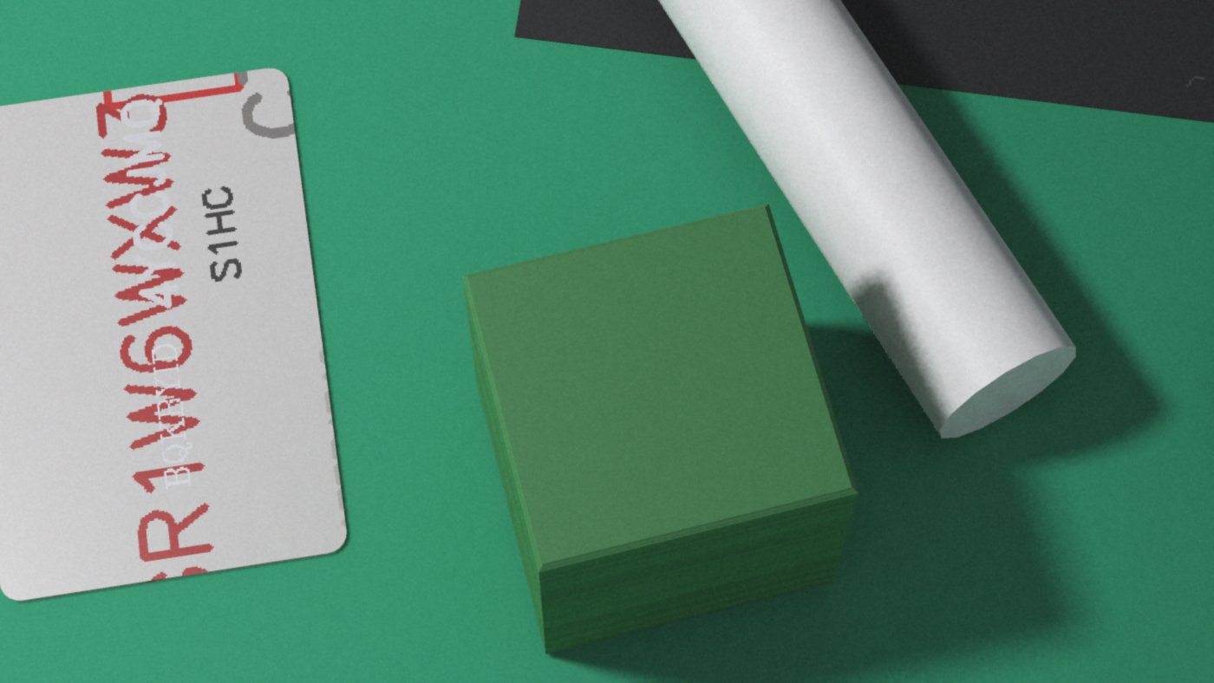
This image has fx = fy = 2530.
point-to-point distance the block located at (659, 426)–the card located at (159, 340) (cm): 9.6
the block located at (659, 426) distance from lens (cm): 35.4
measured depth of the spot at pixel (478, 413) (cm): 40.3
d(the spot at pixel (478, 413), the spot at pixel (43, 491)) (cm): 6.9
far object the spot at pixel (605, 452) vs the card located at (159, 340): card located at (159, 340)
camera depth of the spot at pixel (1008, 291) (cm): 38.5
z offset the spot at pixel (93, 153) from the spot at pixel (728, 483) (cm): 6.8
